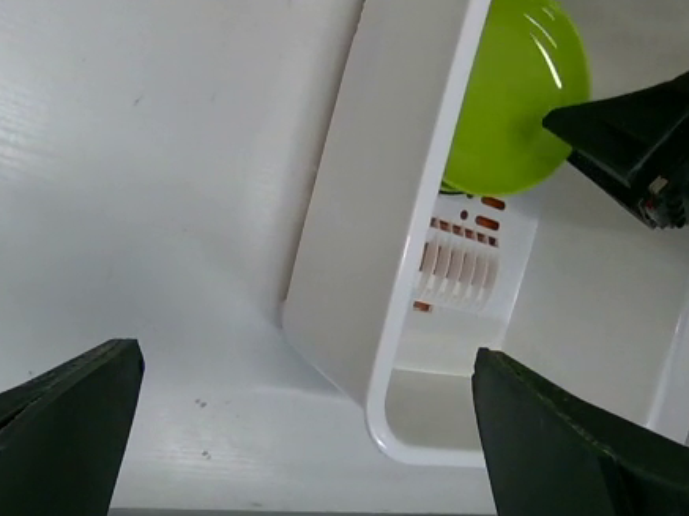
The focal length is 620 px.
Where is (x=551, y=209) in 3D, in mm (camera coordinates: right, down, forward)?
(186, -44, 566)

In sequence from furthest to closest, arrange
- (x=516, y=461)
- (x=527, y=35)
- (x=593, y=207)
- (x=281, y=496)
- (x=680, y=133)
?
(x=593, y=207), (x=281, y=496), (x=527, y=35), (x=680, y=133), (x=516, y=461)

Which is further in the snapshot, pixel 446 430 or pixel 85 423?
pixel 446 430

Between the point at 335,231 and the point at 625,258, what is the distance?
10.11 inches

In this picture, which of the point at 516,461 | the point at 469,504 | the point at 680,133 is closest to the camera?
the point at 516,461

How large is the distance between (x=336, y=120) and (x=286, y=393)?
21.0cm

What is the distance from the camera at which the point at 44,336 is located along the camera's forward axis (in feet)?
1.240

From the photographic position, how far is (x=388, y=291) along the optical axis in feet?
1.034

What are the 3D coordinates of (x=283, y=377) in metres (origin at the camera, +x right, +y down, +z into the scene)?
(-0.048, 0.093, 0.477)

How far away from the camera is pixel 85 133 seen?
14.72 inches

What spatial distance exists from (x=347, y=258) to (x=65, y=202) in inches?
6.89

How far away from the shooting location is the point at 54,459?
0.102 m

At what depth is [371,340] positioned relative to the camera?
0.321m

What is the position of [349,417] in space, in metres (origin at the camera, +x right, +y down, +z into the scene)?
(0.004, 0.135, 0.518)

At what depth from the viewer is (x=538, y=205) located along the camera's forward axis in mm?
568

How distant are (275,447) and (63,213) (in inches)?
9.37

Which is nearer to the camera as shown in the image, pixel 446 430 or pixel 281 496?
pixel 446 430

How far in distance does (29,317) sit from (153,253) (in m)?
0.086

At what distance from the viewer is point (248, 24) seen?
1.376 feet

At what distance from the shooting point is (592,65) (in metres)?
0.547

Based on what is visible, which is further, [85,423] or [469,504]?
[469,504]

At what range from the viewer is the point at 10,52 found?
0.346 meters

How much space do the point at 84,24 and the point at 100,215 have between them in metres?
0.113
